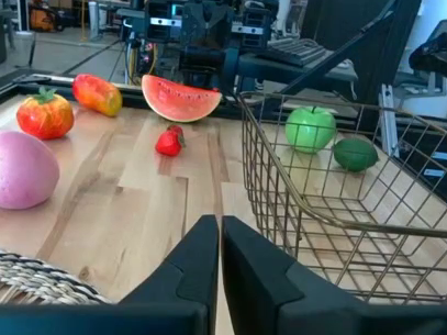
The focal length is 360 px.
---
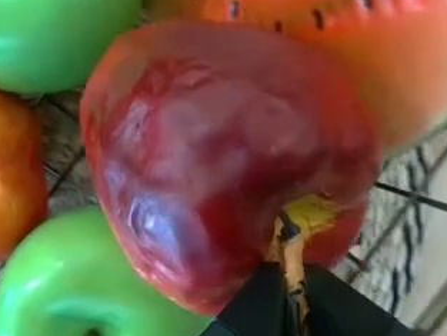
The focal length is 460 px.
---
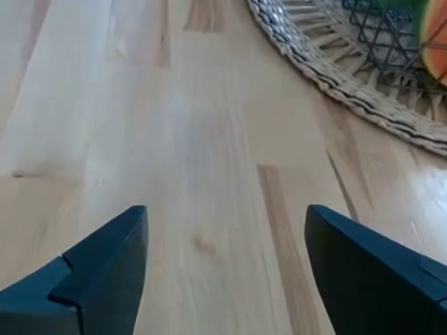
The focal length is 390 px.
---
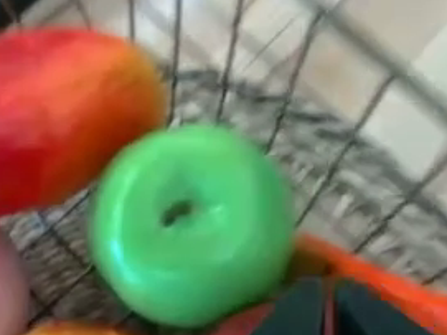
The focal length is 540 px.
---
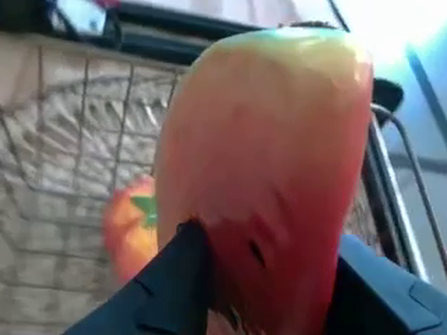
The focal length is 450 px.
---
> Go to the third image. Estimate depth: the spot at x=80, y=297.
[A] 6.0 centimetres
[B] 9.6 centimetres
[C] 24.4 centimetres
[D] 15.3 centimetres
[A]
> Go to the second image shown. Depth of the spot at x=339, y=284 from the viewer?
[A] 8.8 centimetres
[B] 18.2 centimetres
[A]
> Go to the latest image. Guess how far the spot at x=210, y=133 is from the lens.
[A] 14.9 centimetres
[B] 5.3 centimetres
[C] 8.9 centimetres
[C]
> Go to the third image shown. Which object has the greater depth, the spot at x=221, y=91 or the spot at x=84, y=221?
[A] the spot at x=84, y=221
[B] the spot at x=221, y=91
[B]
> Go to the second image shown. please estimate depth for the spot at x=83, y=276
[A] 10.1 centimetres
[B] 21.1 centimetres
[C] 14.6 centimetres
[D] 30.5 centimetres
[C]
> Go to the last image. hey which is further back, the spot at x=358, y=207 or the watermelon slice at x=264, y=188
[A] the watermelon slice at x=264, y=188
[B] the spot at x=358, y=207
[B]
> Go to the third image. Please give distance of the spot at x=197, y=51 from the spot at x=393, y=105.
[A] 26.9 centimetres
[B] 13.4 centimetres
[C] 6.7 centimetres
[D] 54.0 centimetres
[B]
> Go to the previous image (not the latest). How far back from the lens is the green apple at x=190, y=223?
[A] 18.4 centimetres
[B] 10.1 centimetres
[A]
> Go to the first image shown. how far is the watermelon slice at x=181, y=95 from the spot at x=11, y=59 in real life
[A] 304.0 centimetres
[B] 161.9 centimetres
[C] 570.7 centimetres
[A]
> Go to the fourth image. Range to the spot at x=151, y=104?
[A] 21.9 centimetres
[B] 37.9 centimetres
[A]
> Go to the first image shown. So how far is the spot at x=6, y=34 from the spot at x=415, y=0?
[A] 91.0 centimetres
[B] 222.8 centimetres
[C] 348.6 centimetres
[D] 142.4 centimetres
[C]
